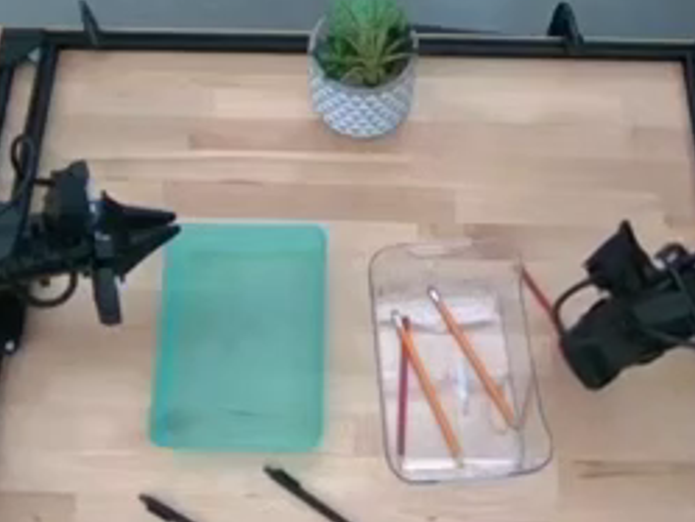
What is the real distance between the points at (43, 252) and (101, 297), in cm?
7.8
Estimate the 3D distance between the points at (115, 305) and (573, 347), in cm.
44.6
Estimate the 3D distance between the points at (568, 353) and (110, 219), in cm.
48.3
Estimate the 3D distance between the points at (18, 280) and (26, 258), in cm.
2.6
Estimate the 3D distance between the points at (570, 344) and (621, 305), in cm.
10.9
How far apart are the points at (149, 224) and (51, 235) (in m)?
0.113
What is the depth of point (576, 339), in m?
0.878
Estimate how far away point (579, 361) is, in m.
0.878
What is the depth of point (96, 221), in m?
0.911
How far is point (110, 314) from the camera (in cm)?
85.0
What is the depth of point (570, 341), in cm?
87.8
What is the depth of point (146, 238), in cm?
90.1
